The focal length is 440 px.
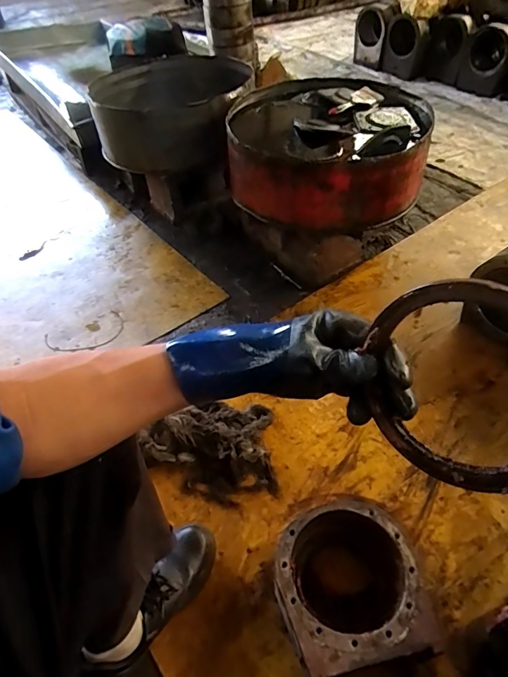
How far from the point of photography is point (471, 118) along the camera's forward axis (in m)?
1.879

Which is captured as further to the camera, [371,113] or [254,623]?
[371,113]

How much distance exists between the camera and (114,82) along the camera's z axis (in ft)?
4.558

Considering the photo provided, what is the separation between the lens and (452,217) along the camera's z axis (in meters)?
1.415

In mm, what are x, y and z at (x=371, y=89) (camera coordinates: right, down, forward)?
(321, -677, 1189)

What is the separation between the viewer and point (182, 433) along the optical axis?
2.868 ft

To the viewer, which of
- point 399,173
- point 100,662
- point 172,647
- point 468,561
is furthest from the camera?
point 399,173

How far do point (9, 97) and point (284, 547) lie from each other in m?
2.042

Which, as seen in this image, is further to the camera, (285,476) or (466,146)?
(466,146)

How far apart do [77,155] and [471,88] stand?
1761 mm

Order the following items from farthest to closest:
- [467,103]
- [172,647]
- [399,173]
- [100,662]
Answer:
[467,103]
[399,173]
[172,647]
[100,662]

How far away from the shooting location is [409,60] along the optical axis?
6.880ft

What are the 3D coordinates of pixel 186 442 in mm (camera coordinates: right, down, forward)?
(-137, 209, 881)

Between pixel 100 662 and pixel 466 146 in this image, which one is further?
pixel 466 146

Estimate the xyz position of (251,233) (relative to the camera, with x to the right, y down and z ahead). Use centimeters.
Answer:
(-0.8, -32.6, 136.4)

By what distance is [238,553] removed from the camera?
2.600 feet

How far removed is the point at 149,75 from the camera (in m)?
1.431

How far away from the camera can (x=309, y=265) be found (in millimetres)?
1229

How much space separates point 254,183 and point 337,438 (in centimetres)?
65.4

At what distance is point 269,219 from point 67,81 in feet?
4.349

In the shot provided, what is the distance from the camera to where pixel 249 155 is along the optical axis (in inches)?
41.77

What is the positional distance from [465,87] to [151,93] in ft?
4.844

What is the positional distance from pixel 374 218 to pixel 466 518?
706 millimetres
